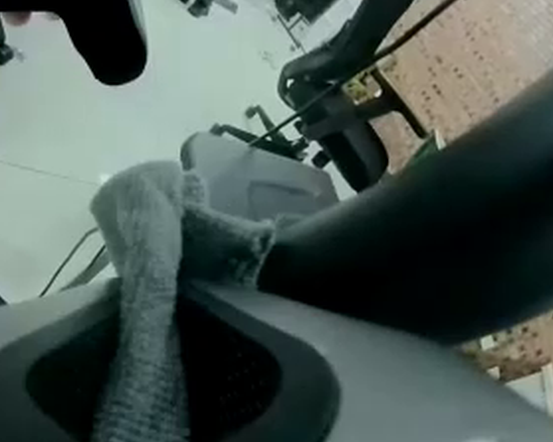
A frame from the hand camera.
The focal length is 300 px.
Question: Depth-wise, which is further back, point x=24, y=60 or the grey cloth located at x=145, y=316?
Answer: point x=24, y=60

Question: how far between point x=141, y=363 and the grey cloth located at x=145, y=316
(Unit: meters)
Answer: about 0.016 m

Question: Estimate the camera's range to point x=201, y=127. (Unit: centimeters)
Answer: about 124.3 cm

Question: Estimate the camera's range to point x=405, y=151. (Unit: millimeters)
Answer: about 2981 mm

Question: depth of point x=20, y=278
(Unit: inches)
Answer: about 20.2 in

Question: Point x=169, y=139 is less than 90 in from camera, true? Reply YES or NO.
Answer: YES

